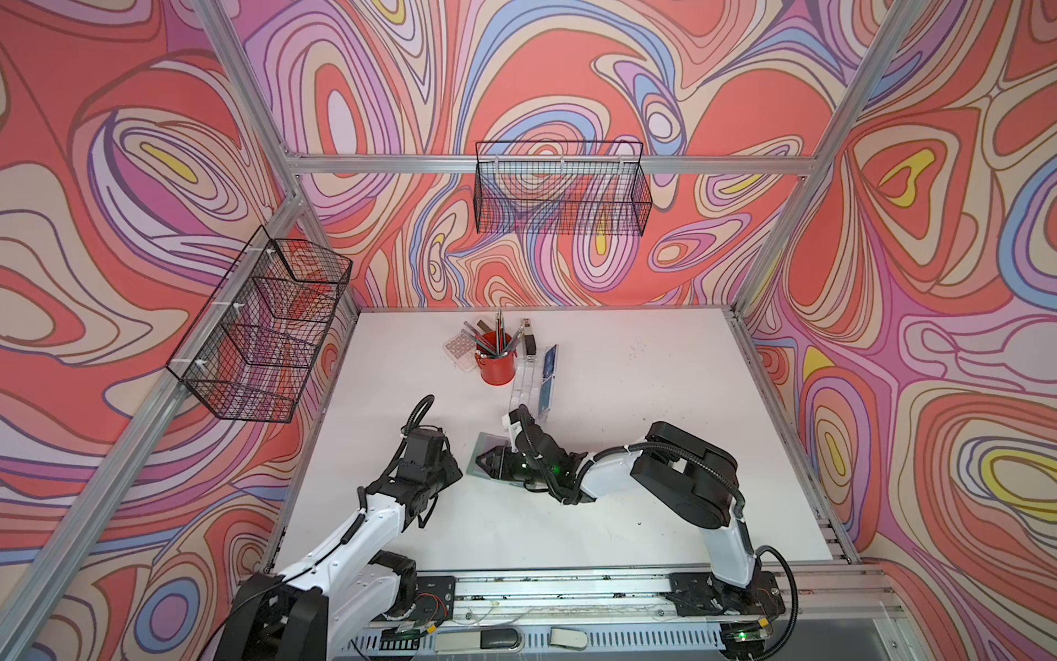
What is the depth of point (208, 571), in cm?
69.4
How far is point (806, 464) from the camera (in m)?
0.971
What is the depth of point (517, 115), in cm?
88.0
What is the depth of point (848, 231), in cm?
85.3
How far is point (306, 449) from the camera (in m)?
0.992
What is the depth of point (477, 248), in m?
1.127
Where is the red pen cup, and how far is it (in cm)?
(495, 358), 100.6 cm
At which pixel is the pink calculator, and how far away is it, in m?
(461, 347), 1.122 m
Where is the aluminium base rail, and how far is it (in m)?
(658, 614), 0.735 m
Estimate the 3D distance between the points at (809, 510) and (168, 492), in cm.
118.5
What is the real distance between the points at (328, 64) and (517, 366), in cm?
77.0
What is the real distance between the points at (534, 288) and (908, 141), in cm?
87.1
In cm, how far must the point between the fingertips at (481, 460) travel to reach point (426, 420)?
18.3
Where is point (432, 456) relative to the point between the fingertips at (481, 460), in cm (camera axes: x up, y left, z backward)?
6.0, 6.0, 19.5
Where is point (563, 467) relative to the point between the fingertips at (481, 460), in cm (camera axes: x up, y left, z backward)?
2.5, -17.1, 13.9
